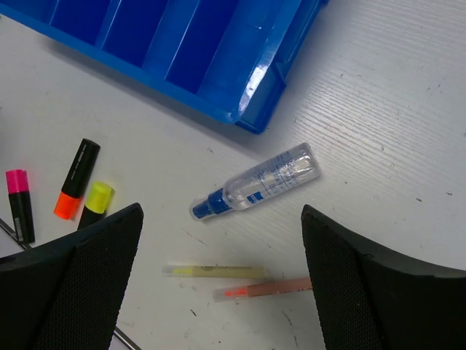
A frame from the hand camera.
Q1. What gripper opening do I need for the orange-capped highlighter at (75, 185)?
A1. 2.6 centimeters

